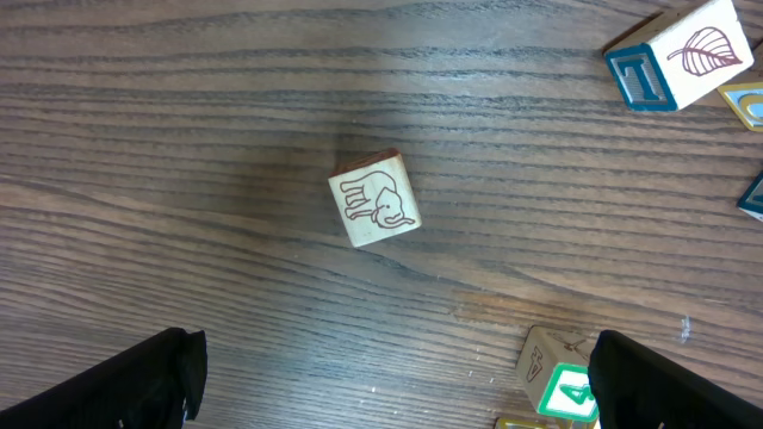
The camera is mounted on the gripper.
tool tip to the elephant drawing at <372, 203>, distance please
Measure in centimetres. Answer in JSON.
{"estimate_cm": 6.9}
